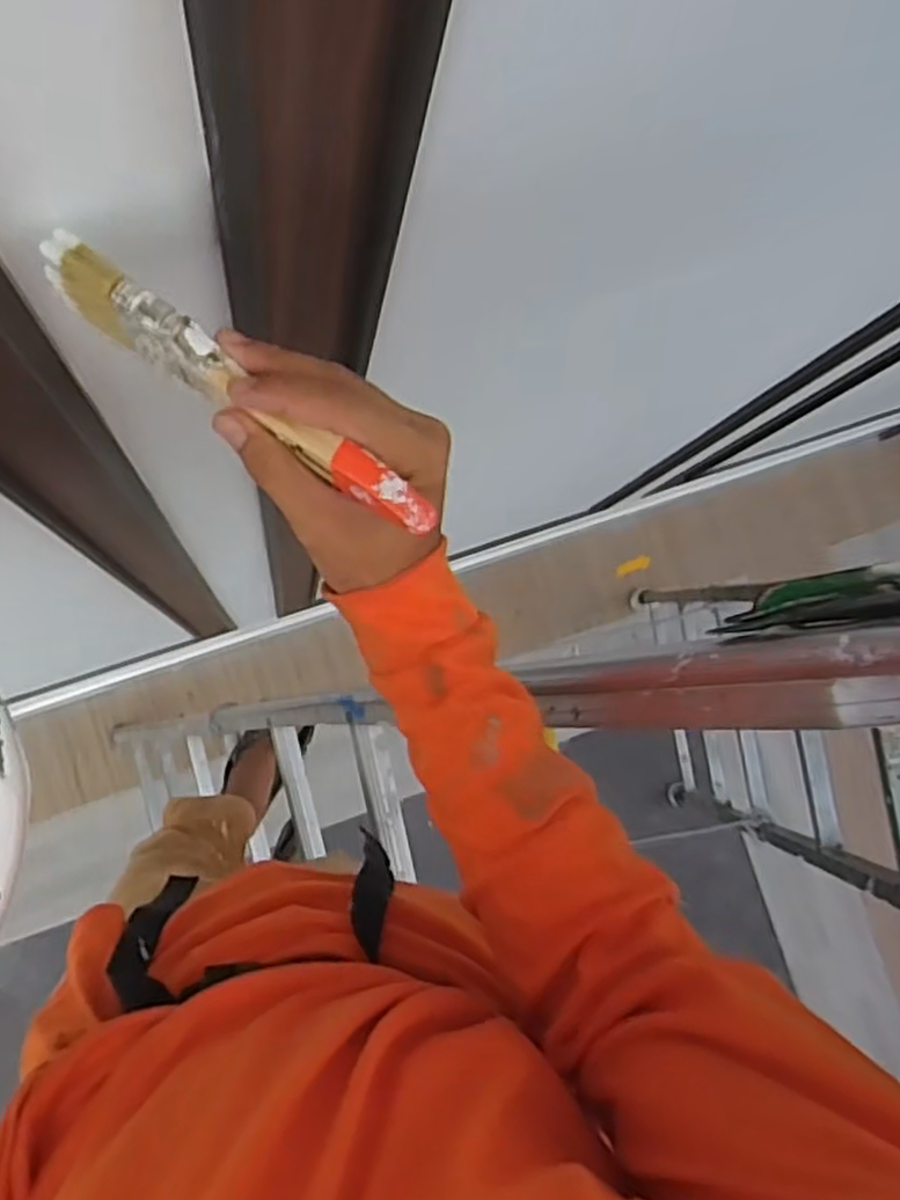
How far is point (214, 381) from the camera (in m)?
0.355
